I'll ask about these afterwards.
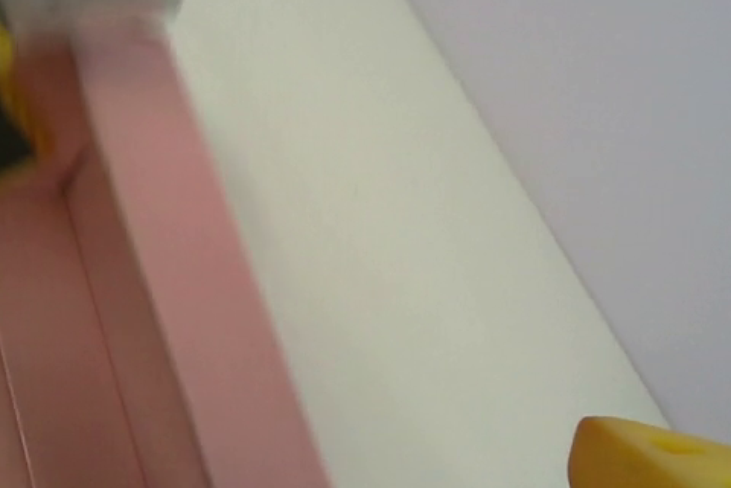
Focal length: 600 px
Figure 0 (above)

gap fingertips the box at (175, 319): 58 mm
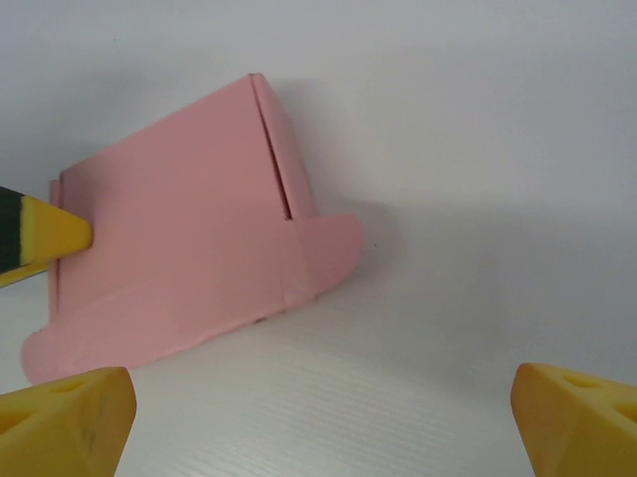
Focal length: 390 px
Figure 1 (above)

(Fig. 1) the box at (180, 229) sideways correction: Left by 70 mm
